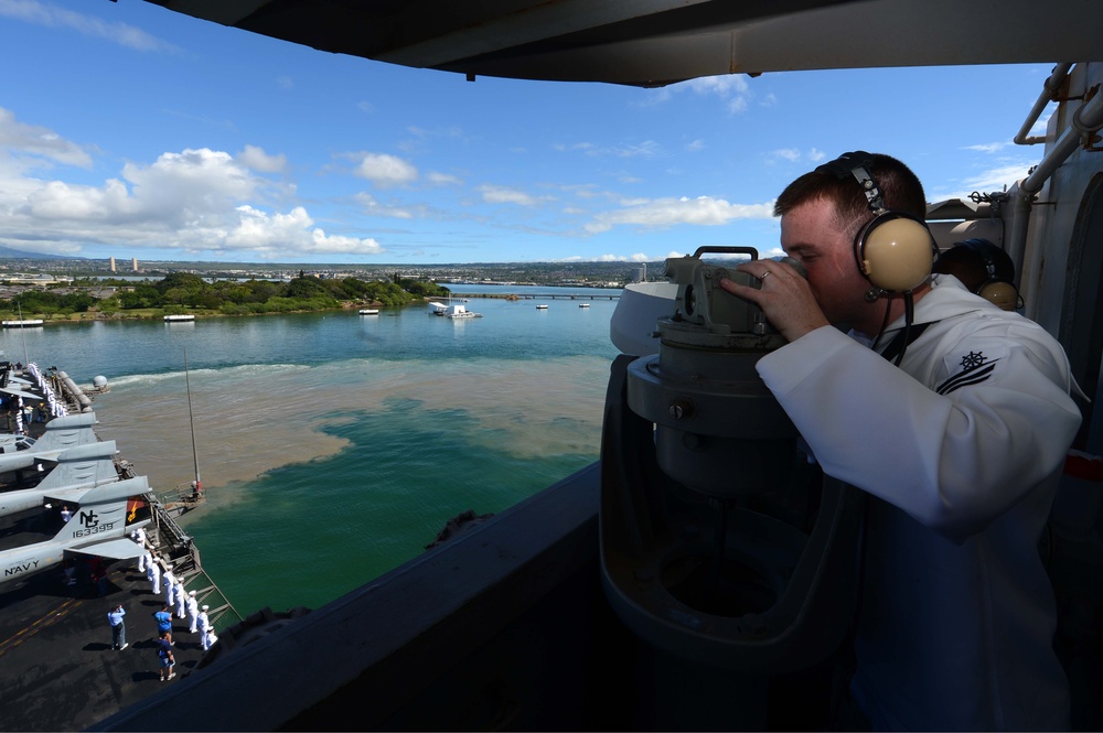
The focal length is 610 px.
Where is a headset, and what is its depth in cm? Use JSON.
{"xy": [886, 234], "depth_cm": 86.4}
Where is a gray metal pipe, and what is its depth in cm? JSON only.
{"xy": [1041, 105], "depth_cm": 202.9}
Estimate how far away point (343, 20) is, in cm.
104.2
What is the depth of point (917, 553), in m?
0.874
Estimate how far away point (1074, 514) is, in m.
1.149
